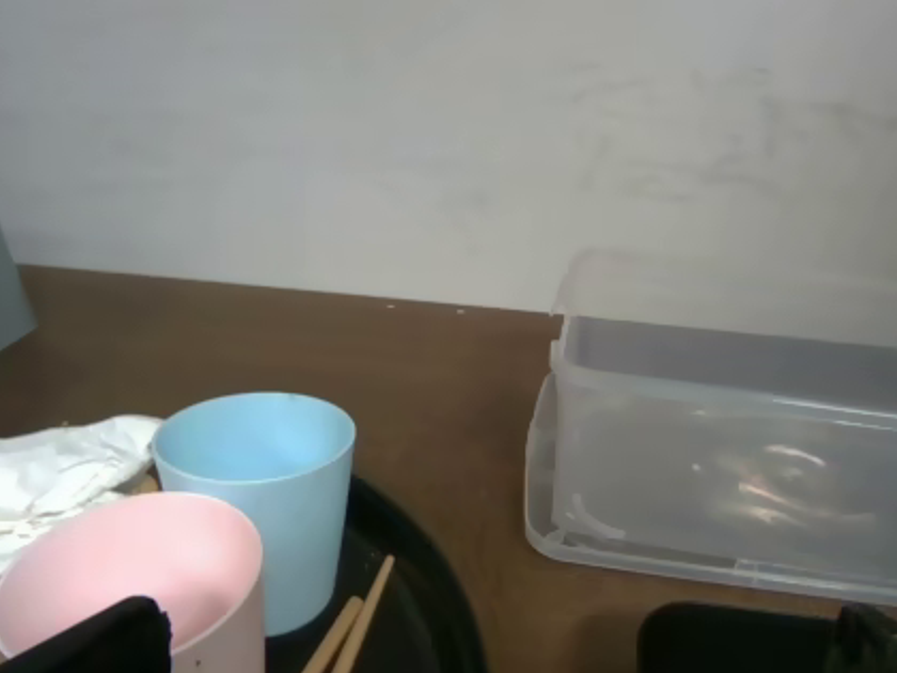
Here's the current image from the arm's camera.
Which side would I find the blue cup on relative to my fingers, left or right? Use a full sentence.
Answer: In the photo, the blue cup is found to the left of the gripper.
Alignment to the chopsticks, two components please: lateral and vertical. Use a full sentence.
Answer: To line the gripper up with the chopsticks, it should move 6.2 cm to the left and 15.4 cm down.
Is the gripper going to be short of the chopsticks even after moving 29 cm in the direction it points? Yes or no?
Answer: No.
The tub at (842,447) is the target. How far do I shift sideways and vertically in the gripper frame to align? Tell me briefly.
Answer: Shift 15.0 cm to the right and 7.9 cm down.
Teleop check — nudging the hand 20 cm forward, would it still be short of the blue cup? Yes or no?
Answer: No.
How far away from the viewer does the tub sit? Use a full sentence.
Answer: As far as I can tell, the tub is 29.9 cm from the camera.
